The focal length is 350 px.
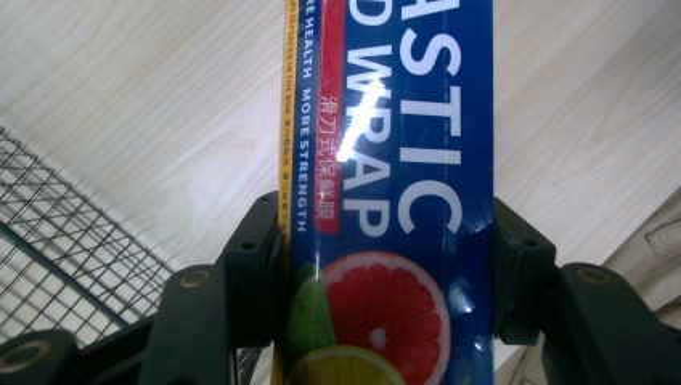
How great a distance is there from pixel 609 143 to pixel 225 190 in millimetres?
274

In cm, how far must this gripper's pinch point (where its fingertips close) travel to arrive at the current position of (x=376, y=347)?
4.8

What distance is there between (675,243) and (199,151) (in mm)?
386

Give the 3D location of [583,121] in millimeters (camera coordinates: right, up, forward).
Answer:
(175, 51, 247)

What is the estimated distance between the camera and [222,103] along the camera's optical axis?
0.231m

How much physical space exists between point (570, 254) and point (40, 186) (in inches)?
14.43

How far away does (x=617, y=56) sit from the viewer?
246 mm

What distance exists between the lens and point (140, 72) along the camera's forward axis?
226 millimetres

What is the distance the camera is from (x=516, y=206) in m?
0.246

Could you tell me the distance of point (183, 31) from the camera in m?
0.227

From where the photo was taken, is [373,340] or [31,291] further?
[31,291]

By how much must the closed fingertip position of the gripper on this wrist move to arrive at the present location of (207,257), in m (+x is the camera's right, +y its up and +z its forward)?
(-0.099, -0.038, 0.122)

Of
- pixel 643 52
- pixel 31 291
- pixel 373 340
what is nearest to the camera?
pixel 373 340

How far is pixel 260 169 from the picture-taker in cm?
23.4

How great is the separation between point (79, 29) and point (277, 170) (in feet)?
0.509

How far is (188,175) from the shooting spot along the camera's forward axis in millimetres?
231

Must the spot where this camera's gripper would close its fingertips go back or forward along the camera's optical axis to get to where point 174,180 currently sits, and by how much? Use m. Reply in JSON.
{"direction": "forward", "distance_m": 0.119}

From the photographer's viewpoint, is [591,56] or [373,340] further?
[591,56]

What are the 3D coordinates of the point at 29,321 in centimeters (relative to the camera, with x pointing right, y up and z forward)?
(-20.4, -8.6, 22.8)

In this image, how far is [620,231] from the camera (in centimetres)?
25.2

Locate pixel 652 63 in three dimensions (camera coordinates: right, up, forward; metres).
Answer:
(0.226, 0.093, 0.248)

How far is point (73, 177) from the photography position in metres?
0.226

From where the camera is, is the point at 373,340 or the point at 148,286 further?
the point at 148,286

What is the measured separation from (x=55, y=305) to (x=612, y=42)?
0.424 m

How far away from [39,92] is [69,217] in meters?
0.083

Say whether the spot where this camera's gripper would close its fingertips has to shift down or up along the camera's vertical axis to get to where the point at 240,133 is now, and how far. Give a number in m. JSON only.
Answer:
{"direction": "up", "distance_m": 0.045}

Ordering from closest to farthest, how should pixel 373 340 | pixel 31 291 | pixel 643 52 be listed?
pixel 373 340 < pixel 31 291 < pixel 643 52
